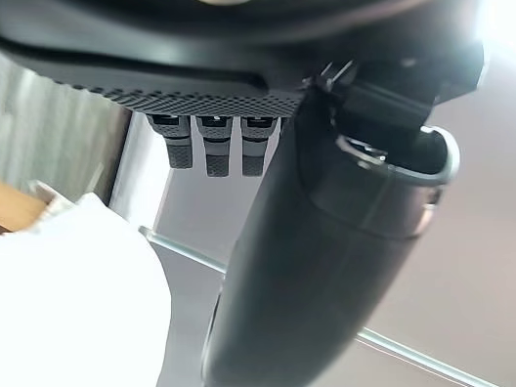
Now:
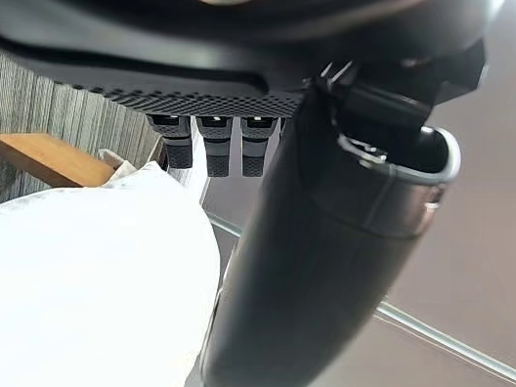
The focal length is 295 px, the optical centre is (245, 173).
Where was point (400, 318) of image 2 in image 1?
hidden
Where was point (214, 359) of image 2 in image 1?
on the gripper
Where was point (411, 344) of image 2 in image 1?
[352, 349]
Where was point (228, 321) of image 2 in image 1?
on the gripper
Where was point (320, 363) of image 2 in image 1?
on the gripper
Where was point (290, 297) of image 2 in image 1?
on the gripper
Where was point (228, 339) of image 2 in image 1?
on the gripper
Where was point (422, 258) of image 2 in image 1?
hidden
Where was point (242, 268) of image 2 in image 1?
on the gripper
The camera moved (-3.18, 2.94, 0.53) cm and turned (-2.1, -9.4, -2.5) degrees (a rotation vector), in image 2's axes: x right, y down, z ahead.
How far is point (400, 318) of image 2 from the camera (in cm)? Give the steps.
Match in image 1: hidden, so can't triangulate
Estimated depth ≈ 90.8 cm
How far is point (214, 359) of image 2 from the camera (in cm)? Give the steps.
Match in image 1: it moves with the camera, so can't triangulate
Estimated depth ≈ 7.7 cm
